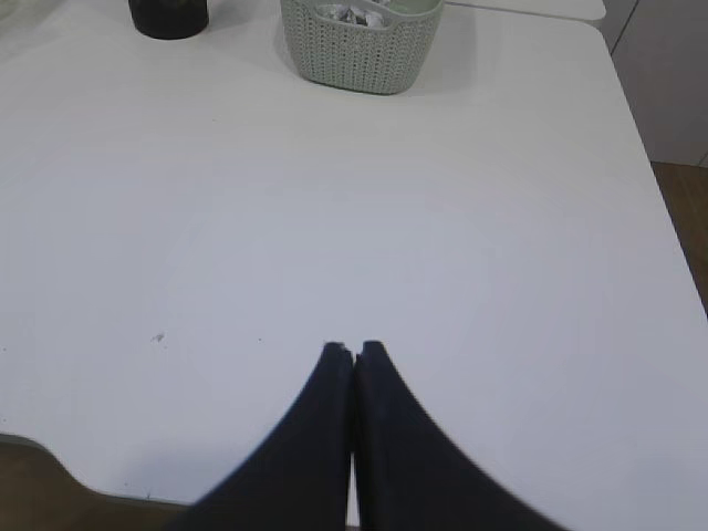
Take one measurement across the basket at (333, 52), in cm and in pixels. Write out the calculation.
Physical span ~ 13.5 cm
Edge pixels: (288, 47), (429, 47)
Span in pixels = 429 - 288 = 141 px
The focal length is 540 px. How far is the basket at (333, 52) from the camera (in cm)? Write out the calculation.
Depth = focal length * physical span / span in pixels = 540 * 13.5 / 141 = 51.7 cm
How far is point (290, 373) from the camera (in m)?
0.348
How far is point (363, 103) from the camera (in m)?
0.531
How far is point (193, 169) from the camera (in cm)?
45.3
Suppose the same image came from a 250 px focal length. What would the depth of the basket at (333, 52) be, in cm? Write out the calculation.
Depth = focal length * physical span / span in pixels = 250 * 13.5 / 141 = 23.9 cm
